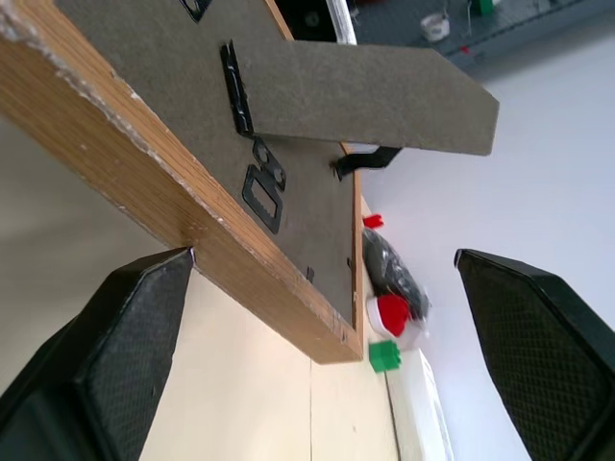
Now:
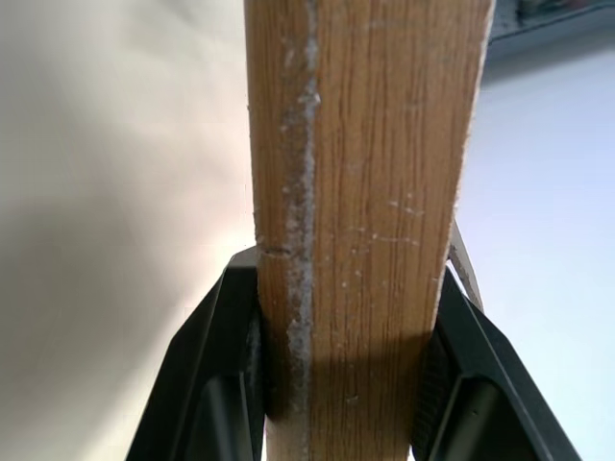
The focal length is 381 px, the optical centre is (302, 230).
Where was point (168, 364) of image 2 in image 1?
on the gripper
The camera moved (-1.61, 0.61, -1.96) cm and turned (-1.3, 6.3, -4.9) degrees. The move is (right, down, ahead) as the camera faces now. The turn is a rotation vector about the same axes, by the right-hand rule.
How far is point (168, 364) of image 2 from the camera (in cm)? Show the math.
In image 1: it moves with the camera, so can't triangulate
Estimated depth ≈ 5.8 cm
